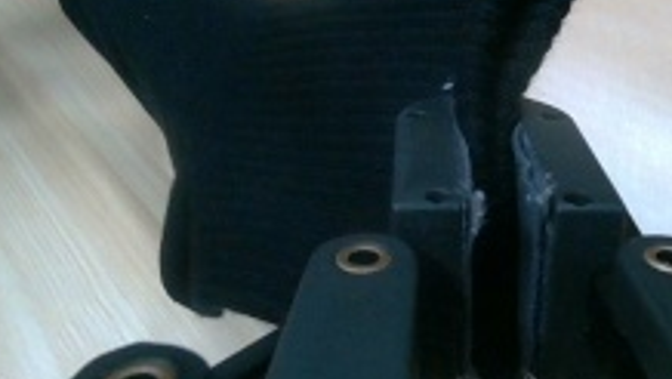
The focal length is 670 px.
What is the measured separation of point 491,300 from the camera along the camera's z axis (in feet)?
0.298

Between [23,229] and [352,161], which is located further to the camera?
[23,229]

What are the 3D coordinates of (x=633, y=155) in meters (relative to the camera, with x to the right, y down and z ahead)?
(0.105, -0.012, 0.226)

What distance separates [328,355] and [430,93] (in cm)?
6.4

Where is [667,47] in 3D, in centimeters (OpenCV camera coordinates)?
(13.1, -5.6, 24.8)

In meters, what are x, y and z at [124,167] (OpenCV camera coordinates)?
(-0.092, -0.010, 0.310)

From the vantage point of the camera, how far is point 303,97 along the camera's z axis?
148 millimetres

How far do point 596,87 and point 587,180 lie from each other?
189 millimetres

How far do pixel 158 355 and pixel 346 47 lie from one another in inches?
3.28

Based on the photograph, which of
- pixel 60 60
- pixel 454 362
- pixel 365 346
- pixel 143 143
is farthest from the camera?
pixel 60 60

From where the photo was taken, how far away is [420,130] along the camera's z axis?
9.4 centimetres

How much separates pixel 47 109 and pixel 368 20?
0.901 feet

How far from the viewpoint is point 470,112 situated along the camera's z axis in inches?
3.75

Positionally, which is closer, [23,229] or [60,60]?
[23,229]

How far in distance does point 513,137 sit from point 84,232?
24.0 centimetres

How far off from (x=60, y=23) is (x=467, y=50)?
1.193 ft

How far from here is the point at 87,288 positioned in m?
0.274

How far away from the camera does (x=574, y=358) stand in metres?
0.081

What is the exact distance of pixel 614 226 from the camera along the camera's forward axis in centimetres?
7.3

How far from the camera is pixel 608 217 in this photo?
72 mm

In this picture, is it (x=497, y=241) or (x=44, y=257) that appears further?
(x=44, y=257)

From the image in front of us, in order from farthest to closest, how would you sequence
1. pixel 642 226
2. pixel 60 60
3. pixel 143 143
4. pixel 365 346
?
1. pixel 60 60
2. pixel 143 143
3. pixel 642 226
4. pixel 365 346

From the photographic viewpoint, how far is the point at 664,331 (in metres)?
0.060
